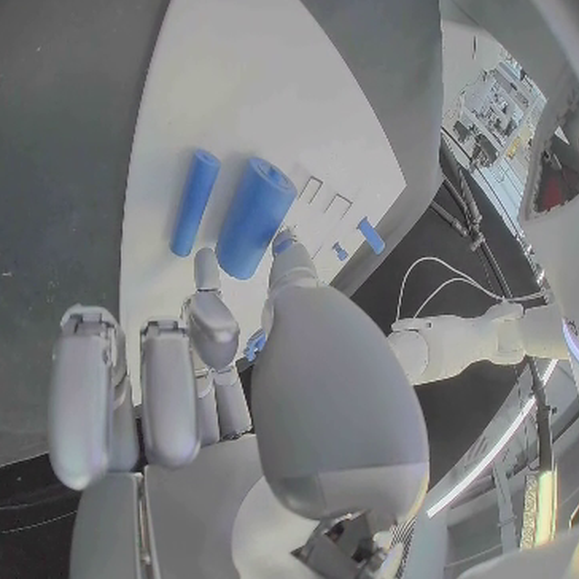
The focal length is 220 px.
Between the spot at pixel x=188, y=264 and the thick blue cylinder at pixel x=255, y=217, the greater distance from the camera belongs to the spot at pixel x=188, y=264.
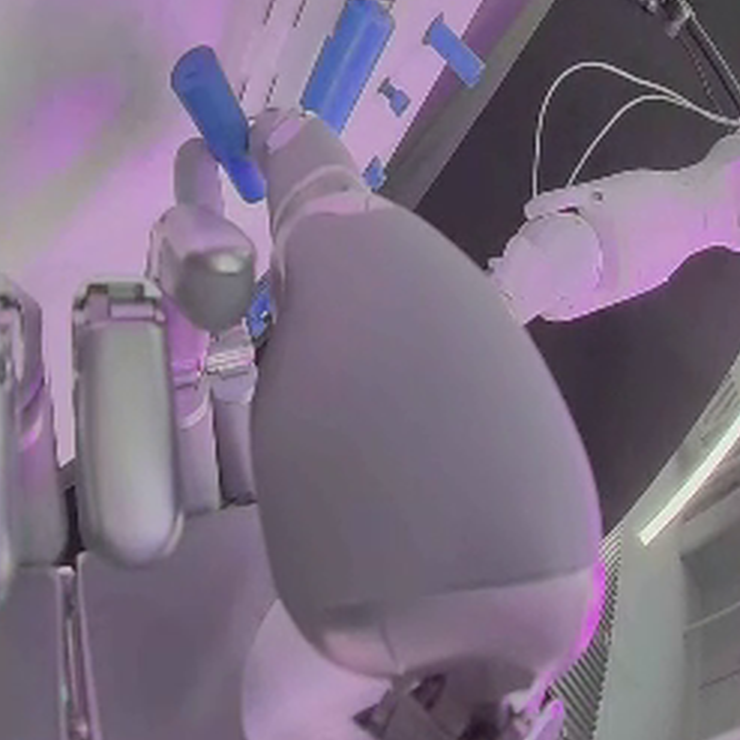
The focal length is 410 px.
Between the spot at pixel x=600, y=37 and the blue cylinder at pixel x=349, y=55, the greater distance from the camera belongs to the spot at pixel x=600, y=37.
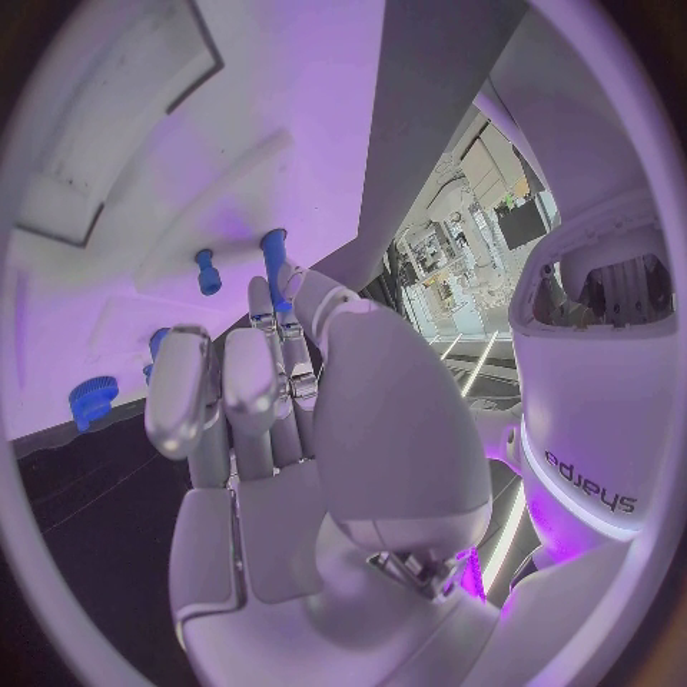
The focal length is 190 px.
Between the peg at pixel x=274, y=258 and the spot at pixel x=364, y=278, the greater distance from the camera belongs to the spot at pixel x=364, y=278.
